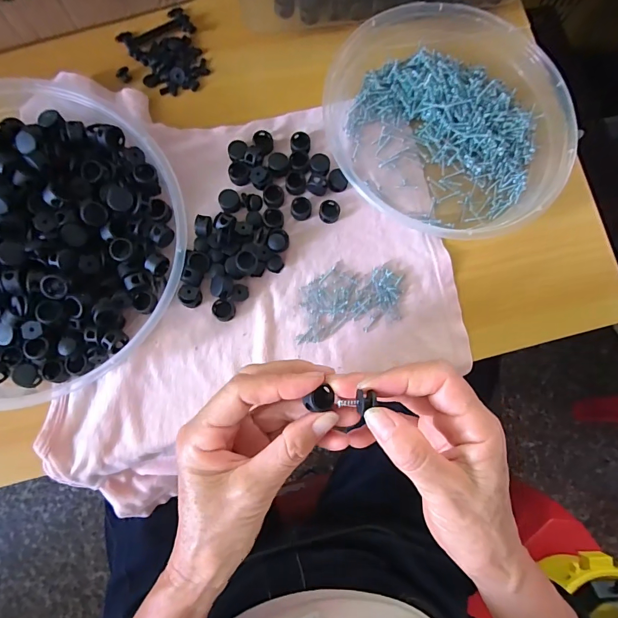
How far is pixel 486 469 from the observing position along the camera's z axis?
0.629ft

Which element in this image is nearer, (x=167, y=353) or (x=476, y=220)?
(x=167, y=353)

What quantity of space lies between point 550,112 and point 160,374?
0.390 meters

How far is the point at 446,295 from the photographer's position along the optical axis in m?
0.320

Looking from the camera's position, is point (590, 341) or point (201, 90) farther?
point (590, 341)

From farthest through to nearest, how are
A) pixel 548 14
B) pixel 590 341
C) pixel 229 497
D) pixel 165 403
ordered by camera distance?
pixel 590 341, pixel 548 14, pixel 165 403, pixel 229 497

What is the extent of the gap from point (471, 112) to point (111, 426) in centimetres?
38.2

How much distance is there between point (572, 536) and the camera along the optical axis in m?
0.531

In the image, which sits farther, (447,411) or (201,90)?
(201,90)

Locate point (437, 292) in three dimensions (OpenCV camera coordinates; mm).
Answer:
(108, -13, 320)

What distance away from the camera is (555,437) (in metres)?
0.820

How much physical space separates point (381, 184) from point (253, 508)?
27.2cm

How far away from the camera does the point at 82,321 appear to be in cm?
28.8

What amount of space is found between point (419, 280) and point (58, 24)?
0.367 metres

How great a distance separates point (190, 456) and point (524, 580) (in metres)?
0.199

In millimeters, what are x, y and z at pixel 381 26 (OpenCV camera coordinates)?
(61, -232, 337)

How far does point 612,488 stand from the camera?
82.2cm

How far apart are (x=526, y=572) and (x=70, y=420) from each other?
317 mm

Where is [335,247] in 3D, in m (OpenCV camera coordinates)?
(0.023, -0.050, 0.327)

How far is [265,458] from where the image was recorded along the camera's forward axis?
20.7 centimetres

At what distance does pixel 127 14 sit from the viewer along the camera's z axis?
1.183 ft

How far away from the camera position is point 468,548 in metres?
0.192

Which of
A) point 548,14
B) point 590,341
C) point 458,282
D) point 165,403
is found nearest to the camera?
point 165,403
